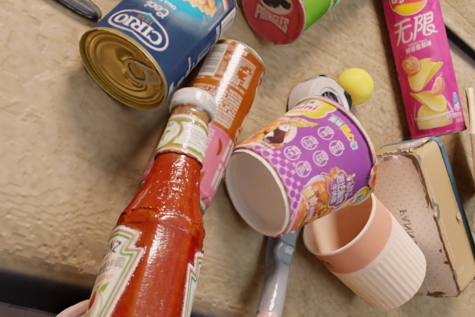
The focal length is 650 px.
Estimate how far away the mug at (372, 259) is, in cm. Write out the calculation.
Endpoints: (332, 212), (410, 299)
True size ~ 11.7 cm
Apparent size = sqrt((410 - 332)**2 + (299 - 212)**2) = 117 px
Distance from the camera = focal length * true size / apparent size = 650 * 11.7 / 117 = 65.0 cm
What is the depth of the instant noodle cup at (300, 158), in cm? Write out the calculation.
Endpoints: (231, 200), (366, 133)
True size ~ 13.3 cm
Apparent size = sqrt((366 - 231)**2 + (200 - 133)**2) = 151 px
Distance from the camera = focal length * true size / apparent size = 650 * 13.3 / 151 = 57.3 cm
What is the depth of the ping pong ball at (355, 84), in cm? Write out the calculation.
Endpoints: (347, 69), (367, 100)
True size ~ 4.1 cm
Apparent size = sqrt((367 - 347)**2 + (100 - 69)**2) = 37 px
Distance from the camera = focal length * true size / apparent size = 650 * 4.1 / 37 = 72.0 cm
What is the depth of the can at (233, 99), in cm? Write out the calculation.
Endpoints: (261, 58), (201, 206)
True size ~ 13.2 cm
Apparent size = sqrt((261 - 201)**2 + (206 - 58)**2) = 160 px
Distance from the camera = focal length * true size / apparent size = 650 * 13.2 / 160 = 53.6 cm
